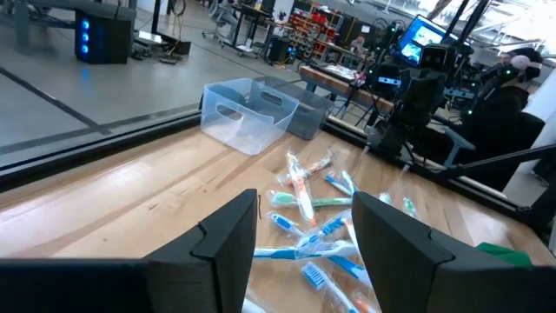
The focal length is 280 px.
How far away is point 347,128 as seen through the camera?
31.57 inches

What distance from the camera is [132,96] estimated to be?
2.592m

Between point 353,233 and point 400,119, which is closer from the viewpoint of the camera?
point 353,233

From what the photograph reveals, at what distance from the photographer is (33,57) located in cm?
261.1

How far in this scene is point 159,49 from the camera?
398.1cm

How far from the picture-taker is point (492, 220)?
2.016ft

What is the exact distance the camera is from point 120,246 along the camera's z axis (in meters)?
0.261

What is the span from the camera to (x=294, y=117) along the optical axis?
25.55 inches

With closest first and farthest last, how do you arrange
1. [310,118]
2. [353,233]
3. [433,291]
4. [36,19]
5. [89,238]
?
[433,291]
[89,238]
[353,233]
[310,118]
[36,19]

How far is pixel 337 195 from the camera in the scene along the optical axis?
0.484 m

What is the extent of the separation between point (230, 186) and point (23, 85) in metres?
2.630

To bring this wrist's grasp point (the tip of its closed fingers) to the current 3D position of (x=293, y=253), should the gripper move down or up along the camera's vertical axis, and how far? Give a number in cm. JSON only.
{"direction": "down", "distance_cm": 8.3}

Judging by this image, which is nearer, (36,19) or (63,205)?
(63,205)

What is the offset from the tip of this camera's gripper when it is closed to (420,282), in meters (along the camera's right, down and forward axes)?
(0.022, 0.009, -0.046)

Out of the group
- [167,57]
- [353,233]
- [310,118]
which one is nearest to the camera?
[353,233]

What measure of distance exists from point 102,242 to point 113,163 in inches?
5.35

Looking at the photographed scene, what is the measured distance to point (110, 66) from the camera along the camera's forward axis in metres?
3.085

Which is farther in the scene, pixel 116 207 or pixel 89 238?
pixel 116 207

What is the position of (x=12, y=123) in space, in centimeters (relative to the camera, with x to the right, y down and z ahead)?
(-164.1, -22.2, 171.4)

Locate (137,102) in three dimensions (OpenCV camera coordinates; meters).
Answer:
(-1.285, -0.516, 2.536)

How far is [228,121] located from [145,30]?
458.3cm

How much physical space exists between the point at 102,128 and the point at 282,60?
365.4 cm

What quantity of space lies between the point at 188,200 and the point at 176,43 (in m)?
4.493

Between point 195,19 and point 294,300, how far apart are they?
5799mm

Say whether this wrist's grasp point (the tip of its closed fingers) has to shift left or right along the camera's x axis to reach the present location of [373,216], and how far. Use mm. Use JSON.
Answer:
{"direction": "right", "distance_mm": 19}

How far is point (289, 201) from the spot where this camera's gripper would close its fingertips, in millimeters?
306

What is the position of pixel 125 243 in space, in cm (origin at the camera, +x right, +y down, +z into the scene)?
(-14.6, 8.0, 26.5)
